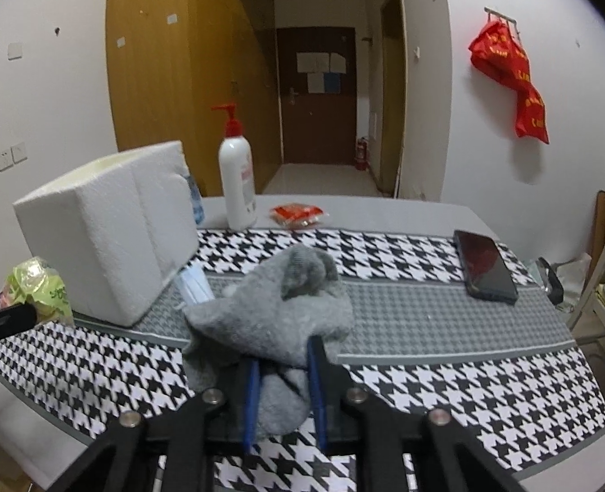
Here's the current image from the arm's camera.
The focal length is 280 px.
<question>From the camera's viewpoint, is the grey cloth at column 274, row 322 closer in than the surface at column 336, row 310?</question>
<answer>Yes.</answer>
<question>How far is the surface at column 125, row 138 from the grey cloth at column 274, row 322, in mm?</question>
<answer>Around 1788 mm.</answer>
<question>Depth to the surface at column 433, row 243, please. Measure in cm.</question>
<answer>Around 39.8 cm.</answer>
